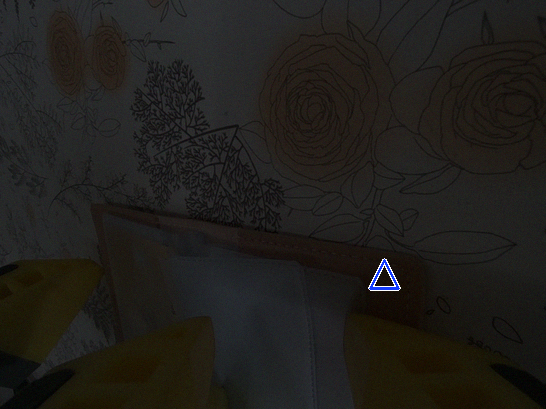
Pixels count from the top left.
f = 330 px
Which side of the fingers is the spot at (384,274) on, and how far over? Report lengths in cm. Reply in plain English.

2.7 cm right to line up with the spot at (384,274).

